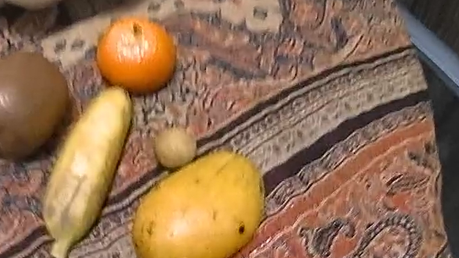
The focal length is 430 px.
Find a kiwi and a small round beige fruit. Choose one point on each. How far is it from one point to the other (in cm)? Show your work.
Kiwi: at (16, 103), depth ≈ 20.3 cm
Small round beige fruit: at (174, 148), depth ≈ 22.4 cm
Offset in the image plane ≈ 8.3 cm
Depth offset = 22.4 - 20.3 = 2.1 cm
Straight-line distance = √(offset in the image plane² + depth offset²) = √(8.3² + 2.1²) = 8.6 cm
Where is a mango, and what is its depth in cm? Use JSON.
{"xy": [199, 214], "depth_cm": 18.8}
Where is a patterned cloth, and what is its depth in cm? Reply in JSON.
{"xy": [321, 172], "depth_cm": 23.7}
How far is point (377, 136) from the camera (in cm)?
25.3
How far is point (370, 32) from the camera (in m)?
0.304
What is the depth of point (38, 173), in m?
0.226
